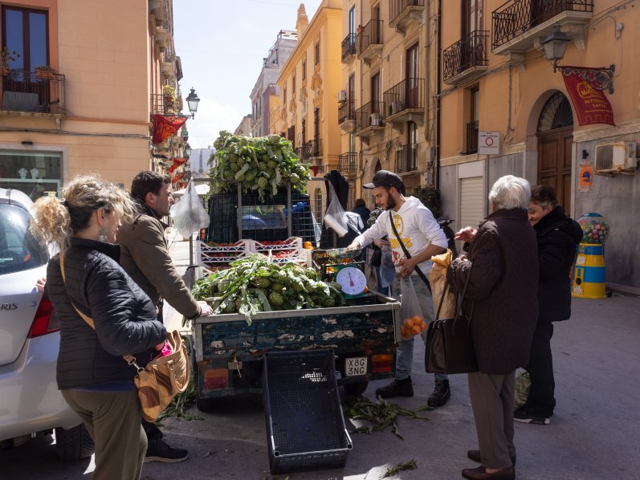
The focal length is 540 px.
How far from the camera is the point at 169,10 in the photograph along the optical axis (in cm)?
2895

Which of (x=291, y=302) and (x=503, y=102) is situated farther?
(x=503, y=102)

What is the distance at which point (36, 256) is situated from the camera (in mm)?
3325

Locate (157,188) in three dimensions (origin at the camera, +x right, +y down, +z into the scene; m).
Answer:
(-1.12, -0.36, 3.78)

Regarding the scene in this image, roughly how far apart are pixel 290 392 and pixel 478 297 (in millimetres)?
1454

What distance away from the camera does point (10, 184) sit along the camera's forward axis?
54.3ft

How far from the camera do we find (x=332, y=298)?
4222 millimetres

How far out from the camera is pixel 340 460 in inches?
134

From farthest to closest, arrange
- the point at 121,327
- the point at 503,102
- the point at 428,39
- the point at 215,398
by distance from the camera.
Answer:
the point at 428,39
the point at 503,102
the point at 215,398
the point at 121,327

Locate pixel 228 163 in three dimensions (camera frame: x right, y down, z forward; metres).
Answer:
(-1.12, -0.94, 6.68)

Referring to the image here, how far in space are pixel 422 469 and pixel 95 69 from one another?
16.7 meters

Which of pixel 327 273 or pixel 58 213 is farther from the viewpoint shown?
pixel 327 273

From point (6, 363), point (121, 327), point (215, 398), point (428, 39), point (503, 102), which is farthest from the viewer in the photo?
point (428, 39)

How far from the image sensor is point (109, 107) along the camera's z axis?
671 inches

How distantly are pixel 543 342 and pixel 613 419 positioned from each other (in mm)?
901

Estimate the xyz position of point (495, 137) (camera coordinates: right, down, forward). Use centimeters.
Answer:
(458, -267, 1412)

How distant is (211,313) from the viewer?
3705mm

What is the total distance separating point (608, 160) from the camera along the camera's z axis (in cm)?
1026

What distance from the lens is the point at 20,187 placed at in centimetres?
1664

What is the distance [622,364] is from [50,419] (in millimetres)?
5367

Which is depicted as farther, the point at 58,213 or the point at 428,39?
the point at 428,39

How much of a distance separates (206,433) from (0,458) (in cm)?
133

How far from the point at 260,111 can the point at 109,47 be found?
43163 mm
